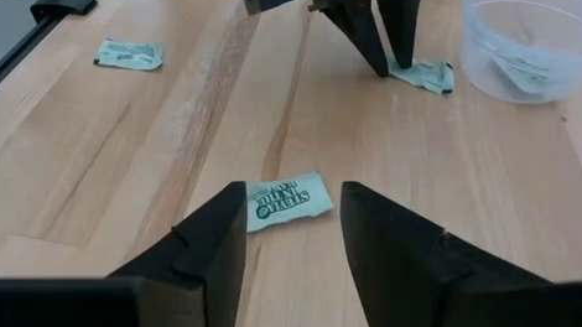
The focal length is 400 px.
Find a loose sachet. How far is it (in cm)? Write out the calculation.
Position in the image: (287, 201)
Edge pixels: (284, 180), (290, 221)
Size in the image = sqrt((290 - 284)^2 + (221 - 180)^2) = 41 px
Actual size: about 2.5 cm
Distance = focal length * actual size / size in the image = 400 * 2.5 / 41 = 24.4 cm
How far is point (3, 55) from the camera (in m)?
0.33
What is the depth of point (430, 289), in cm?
6.2
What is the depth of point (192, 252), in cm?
6.7
